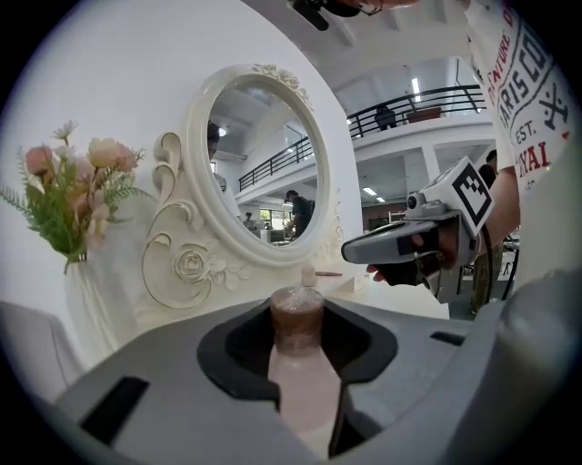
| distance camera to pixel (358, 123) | 2.7 m. |
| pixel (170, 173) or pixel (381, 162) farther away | Pixel (381, 162). |
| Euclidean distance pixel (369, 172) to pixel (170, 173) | 4.5 m. |
